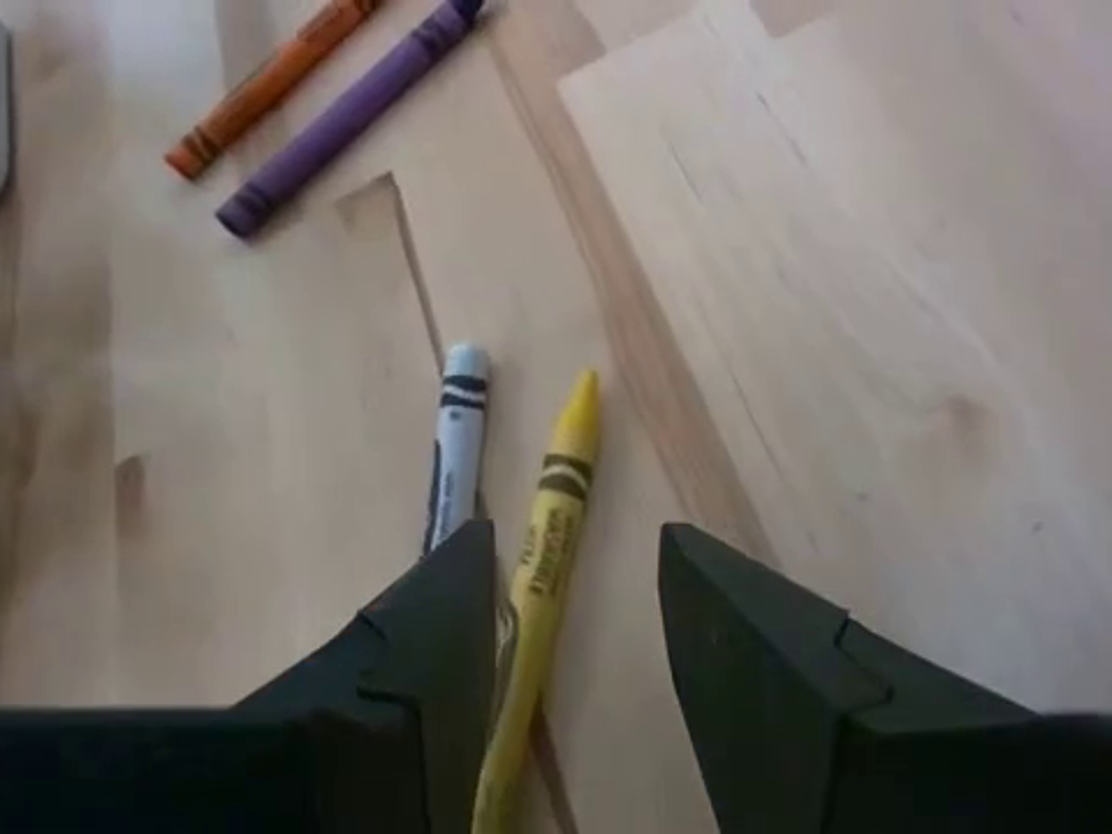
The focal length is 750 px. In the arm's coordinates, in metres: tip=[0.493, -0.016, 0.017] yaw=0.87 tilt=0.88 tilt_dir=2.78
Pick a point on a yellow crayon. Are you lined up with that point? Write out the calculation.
Yellow crayon: pixel (540, 557)
Where the gripper would land if it went straight down: (614, 584)
Offset right in the image ≈ -0.011 m
Offset up in the image ≈ 0.004 m
Image right, in the arm's axes = (cos(yaw), sin(yaw)) = (cos(0.87), sin(0.87)) = (0.645, 0.764)
Image up, in the arm's axes = (-sin(yaw), cos(yaw)) = (-0.764, 0.645)
Move = offset right · image right + offset up · image up = -0.011 · (0.645, 0.764) + 0.004 · (-0.764, 0.645) = (-0.010, -0.006) m
Target = tip + move = (0.493, -0.016) + (-0.010, -0.006) = (0.483, -0.022) m
Length of the move = √((-0.010)² + (-0.006)²) = 0.012 m
Lined up (within 0.02 m)? 0.012 < 0.02, so yes
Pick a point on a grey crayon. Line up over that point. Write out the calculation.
Grey crayon: pixel (455, 441)
Where the gripper would land if it went straight down: (614, 584)
Offset right in the image ≈ -0.027 m
Offset up in the image ≈ 0.027 m
Image right, in the arm's axes = (cos(yaw), sin(yaw)) = (cos(0.87), sin(0.87)) = (0.645, 0.764)
Image up, in the arm's axes = (-sin(yaw), cos(yaw)) = (-0.764, 0.645)
Move = offset right · image right + offset up · image up = -0.027 · (0.645, 0.764) + 0.027 · (-0.764, 0.645) = (-0.038, -0.003) m
Target = tip + move = (0.493, -0.016) + (-0.038, -0.003) = (0.455, -0.019) m
Length of the move = √((-0.038)² + (-0.003)²) = 0.038 m
Lined up before moving (within 0.02 m)? 0.038 ≥ 0.02, so no
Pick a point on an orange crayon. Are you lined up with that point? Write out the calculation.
Orange crayon: pixel (267, 86)
Where the gripper would land if it went straight down: (614, 584)
Offset right in the image ≈ -0.085 m
Offset up in the image ≈ 0.143 m
Image right, in the arm's axes = (cos(yaw), sin(yaw)) = (cos(0.87), sin(0.87)) = (0.645, 0.764)
Image up, in the arm's axes = (-sin(yaw), cos(yaw)) = (-0.764, 0.645)
Move = offset right · image right + offset up · image up = -0.085 · (0.645, 0.764) + 0.143 · (-0.764, 0.645) = (-0.164, 0.027) m
Target = tip + move = (0.493, -0.016) + (-0.164, 0.027) = (0.329, 0.011) m
Length of the move = √((-0.164)² + 0.027²) = 0.166 m
Lined up (within 0.02 m)? 0.166 ≥ 0.02, so no
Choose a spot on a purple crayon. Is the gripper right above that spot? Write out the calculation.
Purple crayon: pixel (350, 116)
Where the gripper would land if it went straight down: (614, 584)
Offset right in the image ≈ -0.057 m
Offset up in the image ≈ 0.122 m
Image right, in the arm's axes = (cos(yaw), sin(yaw)) = (cos(0.87), sin(0.87)) = (0.645, 0.764)
Image up, in the arm's axes = (-sin(yaw), cos(yaw)) = (-0.764, 0.645)
Move = offset right · image right + offset up · image up = -0.057 · (0.645, 0.764) + 0.122 · (-0.764, 0.645) = (-0.130, 0.035) m
Target = tip + move = (0.493, -0.016) + (-0.130, 0.035) = (0.363, 0.019) m
Length of the move = √((-0.130)² + 0.035²) = 0.135 m
Lined up (within 0.02 m)? 0.135 ≥ 0.02, so no
